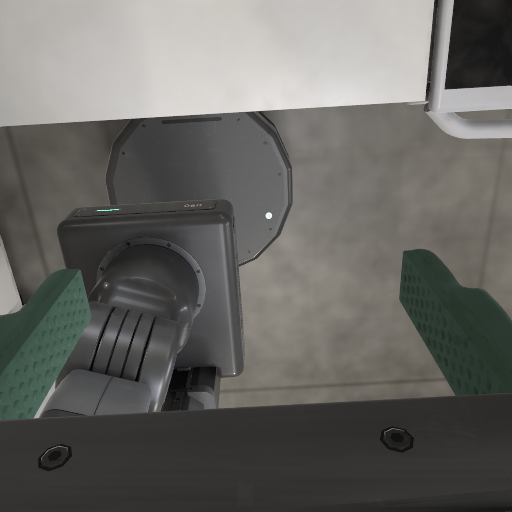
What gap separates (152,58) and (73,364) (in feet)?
1.283

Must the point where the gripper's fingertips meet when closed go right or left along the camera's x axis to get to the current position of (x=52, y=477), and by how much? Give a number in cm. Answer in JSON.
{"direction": "left", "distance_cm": 2.4}

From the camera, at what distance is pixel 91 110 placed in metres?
0.624

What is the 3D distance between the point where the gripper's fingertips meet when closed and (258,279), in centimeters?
160.2

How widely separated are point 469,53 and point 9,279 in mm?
1505

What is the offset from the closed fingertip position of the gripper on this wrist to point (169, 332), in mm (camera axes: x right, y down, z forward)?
(-93, 76, 355)

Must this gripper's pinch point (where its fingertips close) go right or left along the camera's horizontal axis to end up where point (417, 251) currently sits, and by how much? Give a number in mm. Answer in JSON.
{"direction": "right", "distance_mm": 59}

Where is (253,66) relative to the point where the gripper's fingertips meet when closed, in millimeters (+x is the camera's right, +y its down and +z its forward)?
(1, -258, 440)

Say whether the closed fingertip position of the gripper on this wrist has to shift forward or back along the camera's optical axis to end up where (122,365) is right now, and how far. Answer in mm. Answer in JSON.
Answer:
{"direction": "forward", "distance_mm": 321}

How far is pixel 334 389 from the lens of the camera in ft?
6.534

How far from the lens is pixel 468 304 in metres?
0.123

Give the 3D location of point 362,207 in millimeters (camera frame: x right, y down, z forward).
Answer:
(381, -173, 1649)

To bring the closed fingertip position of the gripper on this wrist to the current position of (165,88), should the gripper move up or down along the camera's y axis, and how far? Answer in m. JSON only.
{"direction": "up", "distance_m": 0.233}

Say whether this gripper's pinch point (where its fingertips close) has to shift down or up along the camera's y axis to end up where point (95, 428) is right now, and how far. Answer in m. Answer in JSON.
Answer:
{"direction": "down", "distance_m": 0.017}

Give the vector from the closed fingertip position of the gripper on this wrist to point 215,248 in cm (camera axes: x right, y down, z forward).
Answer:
(-5.5, -2.1, 51.6)

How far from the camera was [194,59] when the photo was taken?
0.599 meters

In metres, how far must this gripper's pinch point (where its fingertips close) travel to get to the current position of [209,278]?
0.541

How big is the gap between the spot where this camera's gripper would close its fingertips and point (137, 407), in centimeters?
31.4

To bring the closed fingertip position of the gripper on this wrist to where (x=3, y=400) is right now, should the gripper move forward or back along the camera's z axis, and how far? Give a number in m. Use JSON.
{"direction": "back", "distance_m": 0.056}

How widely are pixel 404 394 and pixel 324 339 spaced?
0.468 meters
